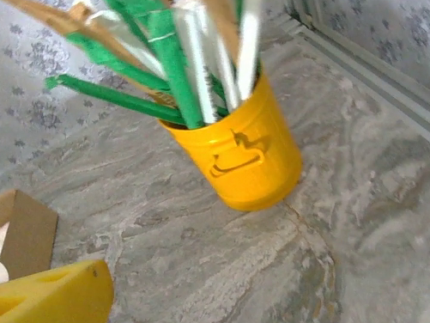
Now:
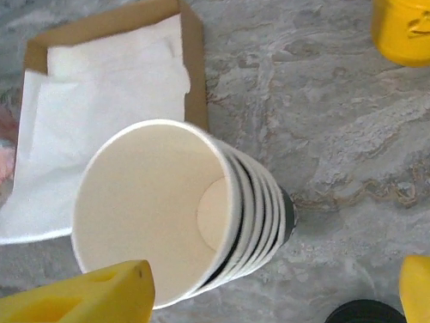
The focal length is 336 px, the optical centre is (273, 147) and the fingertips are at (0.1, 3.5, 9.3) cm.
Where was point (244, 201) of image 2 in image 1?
out of view
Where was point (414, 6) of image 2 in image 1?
[197, 144]
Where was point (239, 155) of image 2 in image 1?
out of view
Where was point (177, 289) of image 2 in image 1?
out of view
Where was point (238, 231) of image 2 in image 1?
out of view
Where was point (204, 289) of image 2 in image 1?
out of view
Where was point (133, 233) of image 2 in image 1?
out of view
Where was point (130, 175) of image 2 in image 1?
out of view
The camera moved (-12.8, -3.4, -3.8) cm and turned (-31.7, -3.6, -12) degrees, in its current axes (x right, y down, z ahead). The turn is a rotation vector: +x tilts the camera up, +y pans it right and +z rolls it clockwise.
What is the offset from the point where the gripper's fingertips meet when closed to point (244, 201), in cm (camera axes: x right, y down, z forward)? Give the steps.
Match in image 1: out of view, so can't triangulate
Depth ≈ 16.4 cm
Right of the camera = (x − centre x) × depth / focal length = (244 − 273) × 16.4 / 336 = -1.4 cm
Down from the camera = (y − centre y) × depth / focal length = (201 − 147) × 16.4 / 336 = 2.6 cm
From the fingertips = (right, down, depth) − fingertips = (-1.4, 2.6, 16.4) − (0.1, 3.5, 9.3) = (-1.5, -0.9, 7.1) cm
Is that point where the fingertips would close? no
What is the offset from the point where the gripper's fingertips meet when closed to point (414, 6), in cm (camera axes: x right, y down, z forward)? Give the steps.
Match in image 1: (197, 144)
Lens distortion: small
With the camera's turn undone = (197, 144) rotated by (31.7, 3.6, 12) degrees = (232, -80)
Shift in x = 232 − 414 = -182 px
Pixels from centre = 232 − 273 = -41 px
Depth = (focal length × move right − pixels from centre × move ahead) / shift = (336 × (-12.8) − (-41) × (-3.8)) / (-182) = (-4300.8 − 155.8) / (-182) = -4456.6 / (-182) = 24.5 cm
Right of the camera ≈ 10.4 cm
Down from the camera ≈ -10.4 cm
From the fingertips = (right, down, depth) − fingertips = (10.4, -10.4, 24.5) − (0.1, 3.5, 9.3) = (10.3, -13.9, 15.2) cm
Is that point where the fingertips would close? no
